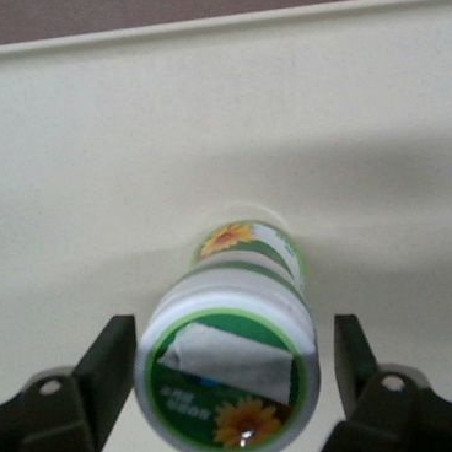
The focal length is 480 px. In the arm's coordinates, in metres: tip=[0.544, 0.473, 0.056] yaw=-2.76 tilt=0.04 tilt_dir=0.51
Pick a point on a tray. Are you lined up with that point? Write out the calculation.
Tray: at (447, 144)
Spot straight below the gripper: (236, 329)
Error right in the picture: about 0.087 m
Error up in the picture: about 0.055 m
Picture right, in the arm's axes = (cos(yaw), sin(yaw)) = (cos(-2.76), sin(-2.76)) = (-0.928, -0.372)
Picture up, in the arm's axes = (-sin(yaw), cos(yaw)) = (0.372, -0.928)
Move = error right * picture right + error up * picture up = 0.087 * (-0.928, -0.372) + 0.055 * (0.372, -0.928) = (-0.060, -0.083) m
New position = tip + move = (0.544, 0.473) + (-0.060, -0.083) = (0.484, 0.390) m
Length of the move = sqrt((-0.060)^2 + (-0.083)^2) = 0.102 m
Lined up (within 0.02 m)? 0.102 >= 0.02, so no
